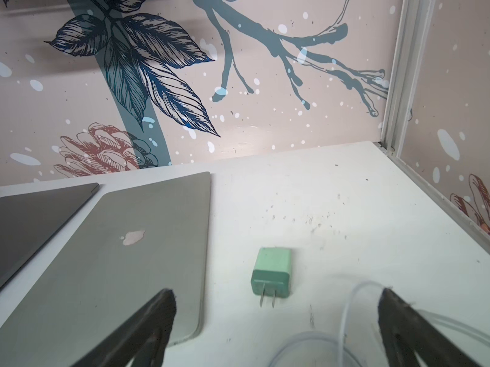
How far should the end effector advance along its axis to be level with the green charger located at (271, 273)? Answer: That'd be 9.7 centimeters.
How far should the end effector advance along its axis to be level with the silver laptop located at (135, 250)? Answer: That'd be 15.1 centimeters.
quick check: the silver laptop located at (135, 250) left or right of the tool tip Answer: Left.
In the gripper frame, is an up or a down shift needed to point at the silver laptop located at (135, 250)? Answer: In the tool frame, pointing straight at the silver laptop located at (135, 250) requires the gripper to move down.
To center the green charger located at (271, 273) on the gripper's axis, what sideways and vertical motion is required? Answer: The gripper should go 0.2 centimeters to the left and 9.5 centimeters down.
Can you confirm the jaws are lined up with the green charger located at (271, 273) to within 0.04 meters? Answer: No
